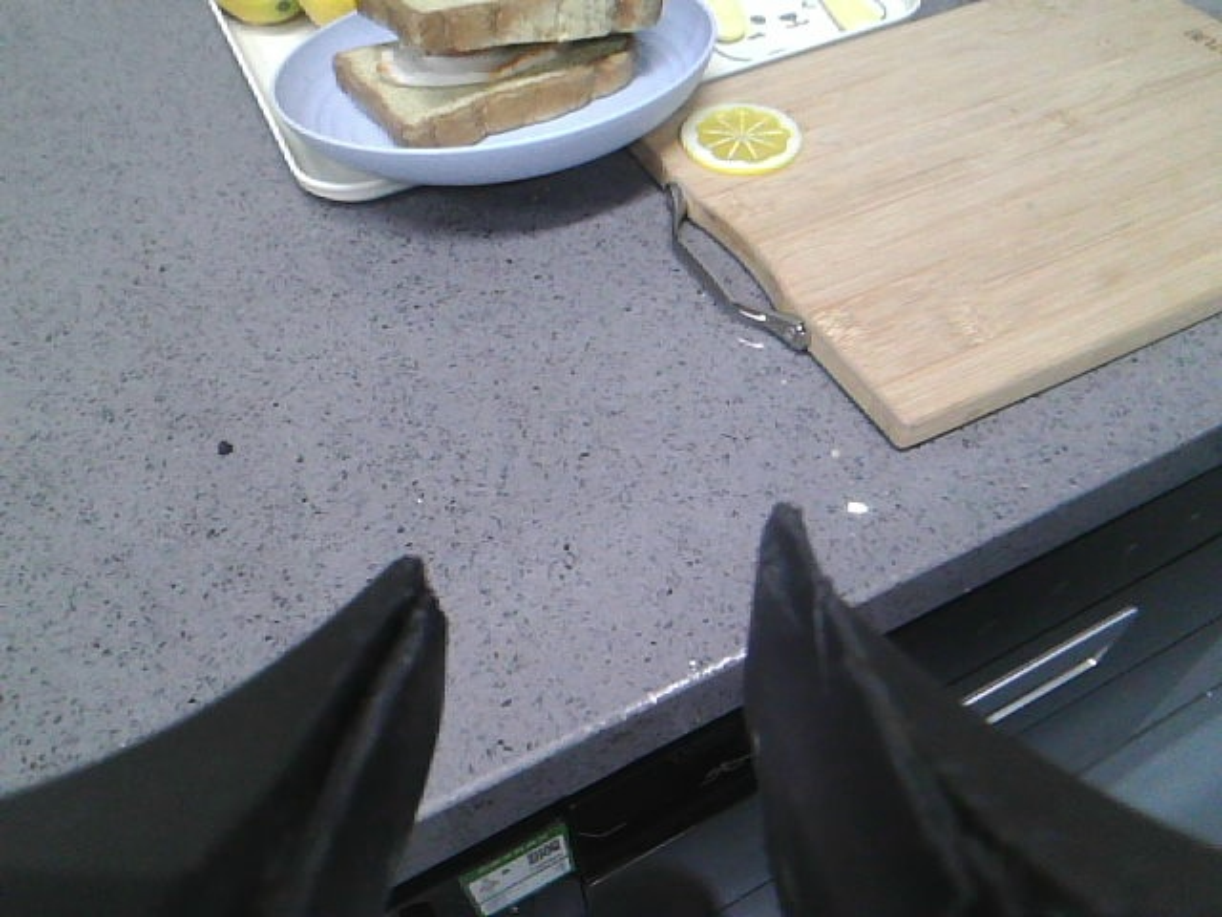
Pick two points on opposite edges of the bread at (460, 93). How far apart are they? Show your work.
Real size ≈ 13.5 cm
Edge pixels: (353, 98), (620, 86)
Size in the image = sqrt((620 - 353)^2 + (98 - 86)^2) = 267 px
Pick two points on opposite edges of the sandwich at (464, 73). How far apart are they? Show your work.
Real size ≈ 15.3 cm
Edge pixels: (337, 73), (632, 73)
Size in the image = 632 - 337 = 295 px
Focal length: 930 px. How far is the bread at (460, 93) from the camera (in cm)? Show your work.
Depth = focal length * real size / size in the image = 930 * 13.5 / 267 = 47.0 cm
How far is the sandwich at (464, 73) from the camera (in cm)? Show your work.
Depth = focal length * real size / size in the image = 930 * 15.3 / 295 = 48.2 cm
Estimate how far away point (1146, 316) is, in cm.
37.0
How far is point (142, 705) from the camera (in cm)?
29.8
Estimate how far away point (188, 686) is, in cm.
30.1
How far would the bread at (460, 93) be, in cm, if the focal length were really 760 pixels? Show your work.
Depth = focal length * real size / size in the image = 760 * 13.5 / 267 = 38.4 cm
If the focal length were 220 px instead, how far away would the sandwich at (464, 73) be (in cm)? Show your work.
Depth = focal length * real size / size in the image = 220 * 15.3 / 295 = 11.4 cm
